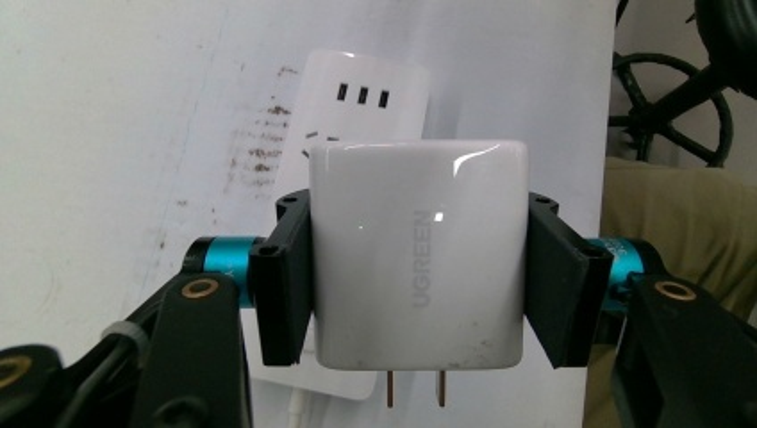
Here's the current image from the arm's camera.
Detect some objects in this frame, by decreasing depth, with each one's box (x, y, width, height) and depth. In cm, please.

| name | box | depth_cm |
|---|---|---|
| black office chair | [609, 0, 148, 168] | 52.3 |
| white power strip | [243, 52, 185, 347] | 25.6 |

